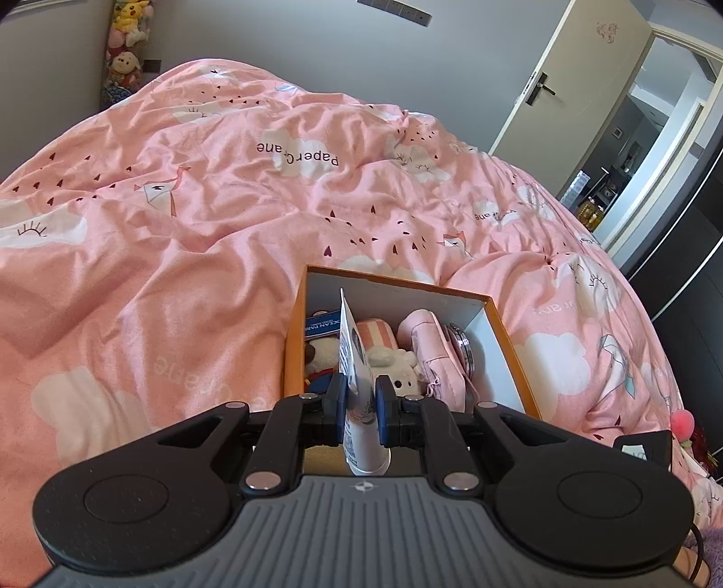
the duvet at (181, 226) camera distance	371 mm
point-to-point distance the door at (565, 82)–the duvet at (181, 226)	2409 mm
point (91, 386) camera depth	221 mm
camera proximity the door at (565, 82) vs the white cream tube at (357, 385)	The white cream tube
